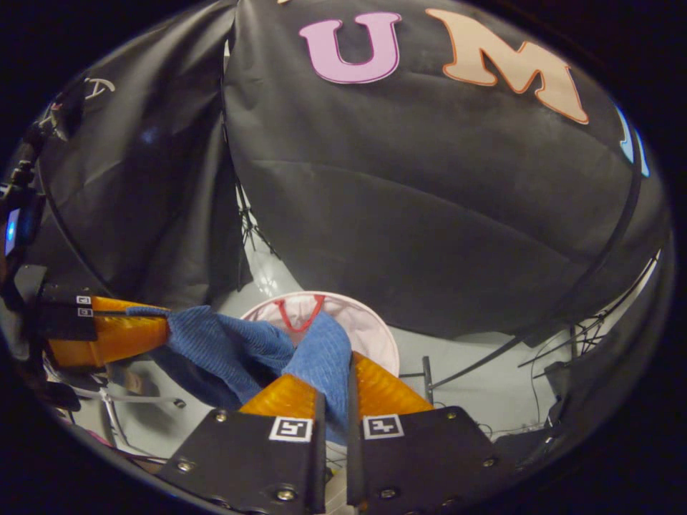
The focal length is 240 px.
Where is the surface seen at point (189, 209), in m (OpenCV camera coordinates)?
(-0.479, -0.176, 0.582)

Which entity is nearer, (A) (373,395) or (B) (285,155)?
(A) (373,395)

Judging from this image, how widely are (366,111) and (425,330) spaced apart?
30.20 inches

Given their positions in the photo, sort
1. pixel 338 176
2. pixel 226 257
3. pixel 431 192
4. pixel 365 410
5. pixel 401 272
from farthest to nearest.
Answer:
pixel 226 257 → pixel 401 272 → pixel 338 176 → pixel 431 192 → pixel 365 410

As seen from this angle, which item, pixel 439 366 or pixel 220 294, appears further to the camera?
pixel 220 294

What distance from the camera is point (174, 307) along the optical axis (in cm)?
63.6

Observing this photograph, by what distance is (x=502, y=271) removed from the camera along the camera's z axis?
0.468 metres

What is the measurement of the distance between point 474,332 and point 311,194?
721mm

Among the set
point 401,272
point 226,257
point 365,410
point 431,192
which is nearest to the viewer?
point 365,410

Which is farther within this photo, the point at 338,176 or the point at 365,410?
the point at 338,176

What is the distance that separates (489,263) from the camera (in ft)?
1.550

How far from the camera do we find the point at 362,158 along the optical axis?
473 millimetres

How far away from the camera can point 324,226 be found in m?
0.623

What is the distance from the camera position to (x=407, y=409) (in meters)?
0.071

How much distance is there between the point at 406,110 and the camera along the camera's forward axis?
370mm

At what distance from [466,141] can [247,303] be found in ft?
2.784

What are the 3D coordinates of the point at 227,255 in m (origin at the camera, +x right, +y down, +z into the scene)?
(-0.406, -0.009, 0.728)

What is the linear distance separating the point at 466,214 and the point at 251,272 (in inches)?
29.77

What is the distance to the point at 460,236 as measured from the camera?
47.1 cm

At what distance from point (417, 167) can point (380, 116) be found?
0.504ft

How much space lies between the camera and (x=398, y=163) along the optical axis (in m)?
0.444

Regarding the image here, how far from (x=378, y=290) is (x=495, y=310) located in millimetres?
376

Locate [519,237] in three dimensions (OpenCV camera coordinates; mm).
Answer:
(398, -55, 397)
